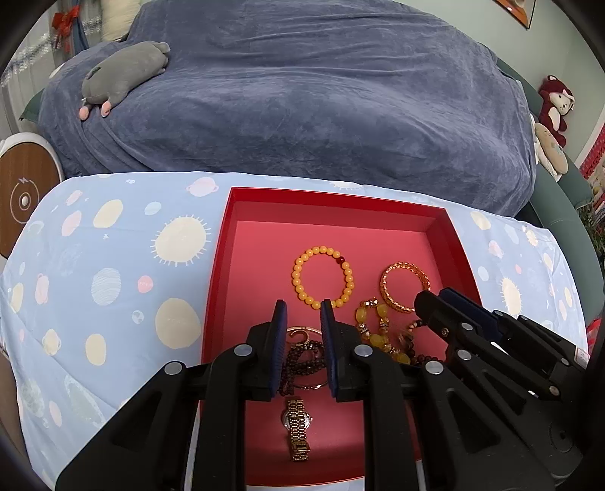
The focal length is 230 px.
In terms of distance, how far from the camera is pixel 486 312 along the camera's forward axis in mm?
107

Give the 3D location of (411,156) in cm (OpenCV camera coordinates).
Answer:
(35.3, -29.0, 65.8)

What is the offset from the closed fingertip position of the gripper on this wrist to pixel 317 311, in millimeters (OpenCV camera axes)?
(14, 25, 73)

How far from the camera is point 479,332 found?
0.294 ft

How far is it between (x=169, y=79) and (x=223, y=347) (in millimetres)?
975

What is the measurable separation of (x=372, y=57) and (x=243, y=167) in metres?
0.714

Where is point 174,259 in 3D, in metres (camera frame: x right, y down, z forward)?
(-0.132, 0.014, 0.214)

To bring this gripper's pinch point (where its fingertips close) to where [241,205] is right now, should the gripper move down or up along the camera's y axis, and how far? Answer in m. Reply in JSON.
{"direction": "up", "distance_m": 0.075}

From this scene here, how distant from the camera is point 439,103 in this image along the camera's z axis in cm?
73.5

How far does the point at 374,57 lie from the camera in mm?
697

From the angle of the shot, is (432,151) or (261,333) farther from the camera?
(432,151)

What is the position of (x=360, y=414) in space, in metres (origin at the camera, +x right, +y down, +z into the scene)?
(0.049, 0.143, 0.154)

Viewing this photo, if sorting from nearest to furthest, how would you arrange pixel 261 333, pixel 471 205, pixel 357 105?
1. pixel 261 333
2. pixel 357 105
3. pixel 471 205

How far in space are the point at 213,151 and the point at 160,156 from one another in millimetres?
190

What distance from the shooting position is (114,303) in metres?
0.175

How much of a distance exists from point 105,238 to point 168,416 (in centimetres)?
27.4

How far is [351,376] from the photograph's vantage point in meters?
0.070

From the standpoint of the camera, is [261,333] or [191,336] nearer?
[261,333]

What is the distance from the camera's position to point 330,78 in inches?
26.79

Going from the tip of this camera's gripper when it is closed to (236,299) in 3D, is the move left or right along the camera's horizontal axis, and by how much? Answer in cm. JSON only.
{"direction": "left", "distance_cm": 6.0}

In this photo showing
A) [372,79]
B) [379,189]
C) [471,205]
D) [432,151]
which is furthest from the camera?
[471,205]

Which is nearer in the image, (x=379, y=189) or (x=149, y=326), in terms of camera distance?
(x=149, y=326)

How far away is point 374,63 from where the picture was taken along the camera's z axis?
70.7 centimetres

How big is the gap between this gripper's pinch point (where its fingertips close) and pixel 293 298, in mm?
79

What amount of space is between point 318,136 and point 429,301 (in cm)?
60.7

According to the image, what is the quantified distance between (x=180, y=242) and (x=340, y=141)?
55.9 cm

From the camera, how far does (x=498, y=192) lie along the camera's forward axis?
2.370 ft
